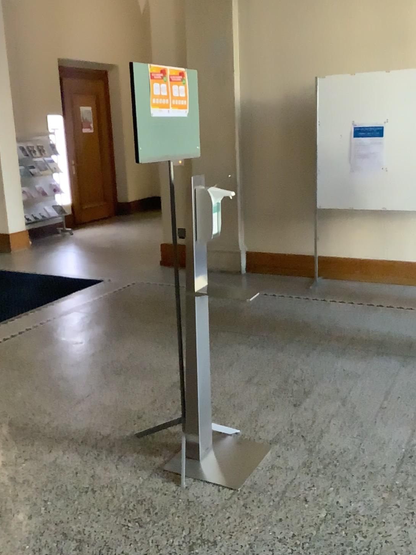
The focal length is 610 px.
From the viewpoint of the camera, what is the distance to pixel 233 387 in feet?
12.0

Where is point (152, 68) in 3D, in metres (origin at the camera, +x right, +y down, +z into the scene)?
(-0.24, -0.91, 2.62)

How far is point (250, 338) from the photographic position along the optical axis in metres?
4.46

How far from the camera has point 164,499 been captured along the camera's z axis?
104 inches

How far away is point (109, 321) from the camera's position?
4985 millimetres

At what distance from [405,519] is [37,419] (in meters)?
1.95

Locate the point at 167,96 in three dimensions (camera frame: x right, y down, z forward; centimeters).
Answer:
(-18, -79, 265)

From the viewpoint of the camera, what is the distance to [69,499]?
8.70 ft

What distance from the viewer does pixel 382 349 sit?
13.8ft

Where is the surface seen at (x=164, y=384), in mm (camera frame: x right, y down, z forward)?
(-267, 654, 3792)

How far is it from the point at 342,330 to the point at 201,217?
7.59 feet

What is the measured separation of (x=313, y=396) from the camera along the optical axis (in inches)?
139

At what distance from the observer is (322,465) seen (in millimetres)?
2849

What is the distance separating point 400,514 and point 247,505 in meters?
0.61

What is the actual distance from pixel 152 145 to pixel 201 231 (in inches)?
17.7

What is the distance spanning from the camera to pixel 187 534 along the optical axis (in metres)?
2.42
